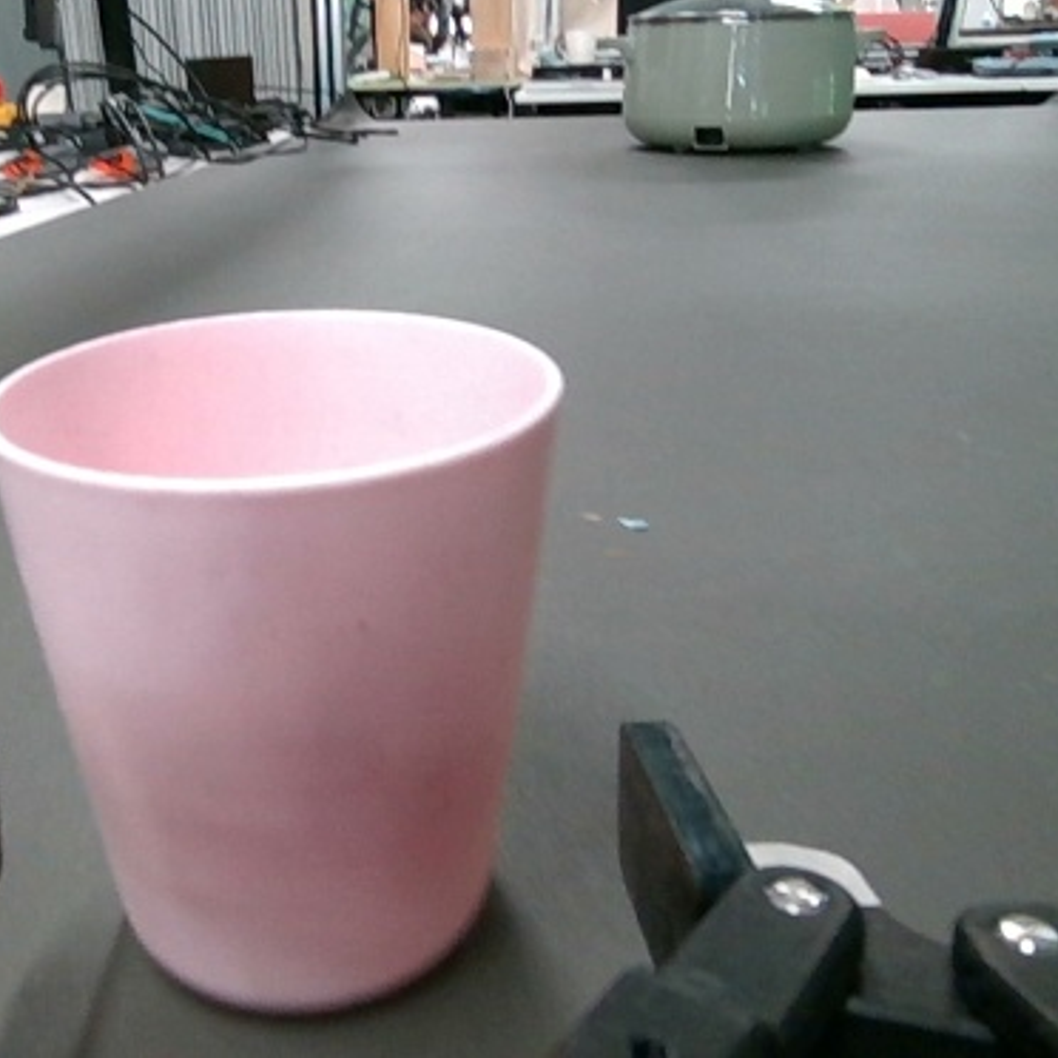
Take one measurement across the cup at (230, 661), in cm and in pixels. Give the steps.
Actual size ≈ 6.1 cm
Opposite edges: (46, 661), (521, 661)
Size in the image = 521 − 46 = 475 px
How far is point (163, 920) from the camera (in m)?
0.149
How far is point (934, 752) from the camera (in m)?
0.193
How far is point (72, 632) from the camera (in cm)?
13.2
